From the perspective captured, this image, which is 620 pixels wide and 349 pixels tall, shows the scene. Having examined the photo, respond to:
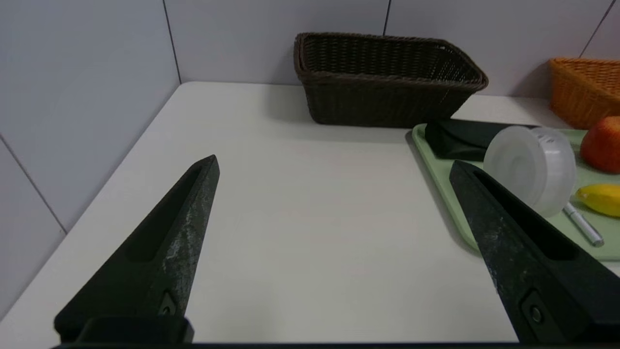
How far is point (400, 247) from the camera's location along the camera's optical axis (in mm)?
336

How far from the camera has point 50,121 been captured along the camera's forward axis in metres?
0.303

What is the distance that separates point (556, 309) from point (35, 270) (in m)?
0.386

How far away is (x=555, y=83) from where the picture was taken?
601 mm

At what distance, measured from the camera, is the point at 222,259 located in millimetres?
314

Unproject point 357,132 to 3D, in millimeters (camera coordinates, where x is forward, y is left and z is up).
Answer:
(518, -79, 73)

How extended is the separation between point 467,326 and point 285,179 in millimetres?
257

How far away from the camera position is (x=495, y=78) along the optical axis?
0.645 m

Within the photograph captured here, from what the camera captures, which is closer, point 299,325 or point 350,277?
point 299,325

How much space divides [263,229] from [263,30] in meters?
0.408

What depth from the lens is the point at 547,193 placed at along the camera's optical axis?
319 mm

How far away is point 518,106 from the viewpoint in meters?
0.634

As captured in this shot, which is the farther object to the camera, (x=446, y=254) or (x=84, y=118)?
(x=84, y=118)

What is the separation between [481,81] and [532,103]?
0.278 m

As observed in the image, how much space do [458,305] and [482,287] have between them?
3.6 cm

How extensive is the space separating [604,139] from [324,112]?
40.3 cm

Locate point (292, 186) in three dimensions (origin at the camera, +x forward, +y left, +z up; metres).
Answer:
(0.405, 0.022, -0.013)

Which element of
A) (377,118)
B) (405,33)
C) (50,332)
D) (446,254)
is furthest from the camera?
(405,33)

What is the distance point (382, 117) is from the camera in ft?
1.681

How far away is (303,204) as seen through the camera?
38.1cm

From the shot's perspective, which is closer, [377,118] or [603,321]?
[603,321]

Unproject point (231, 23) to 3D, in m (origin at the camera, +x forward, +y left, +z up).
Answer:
(0.575, 0.144, 0.282)

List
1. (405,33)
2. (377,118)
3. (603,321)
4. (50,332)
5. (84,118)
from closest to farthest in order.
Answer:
(603,321) → (50,332) → (84,118) → (377,118) → (405,33)
